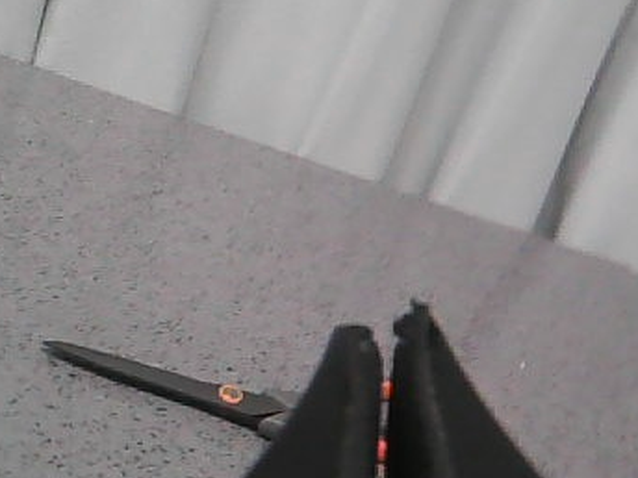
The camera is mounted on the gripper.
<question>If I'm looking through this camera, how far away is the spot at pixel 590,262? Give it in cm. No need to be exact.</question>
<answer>about 72 cm</answer>
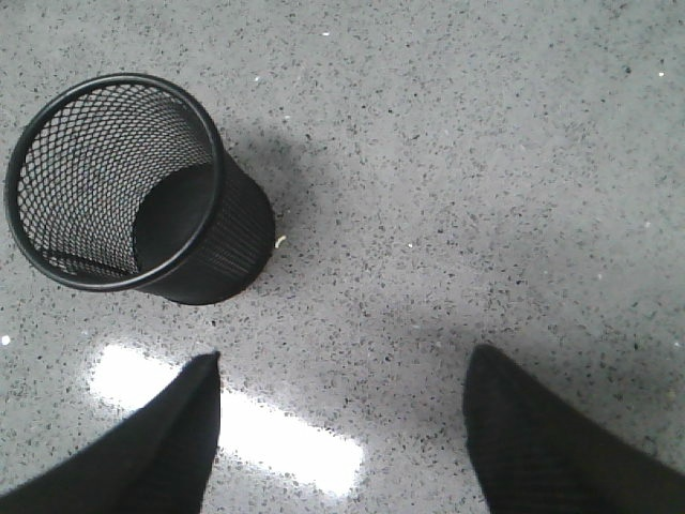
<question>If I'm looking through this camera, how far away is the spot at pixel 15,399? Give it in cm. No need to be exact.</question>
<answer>about 29 cm</answer>
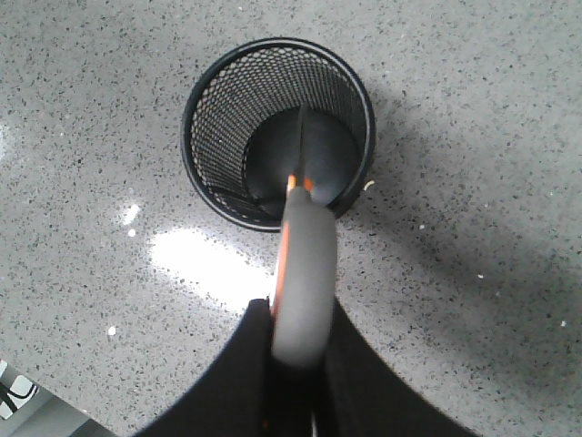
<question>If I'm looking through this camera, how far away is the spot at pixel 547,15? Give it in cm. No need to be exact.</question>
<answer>about 28 cm</answer>
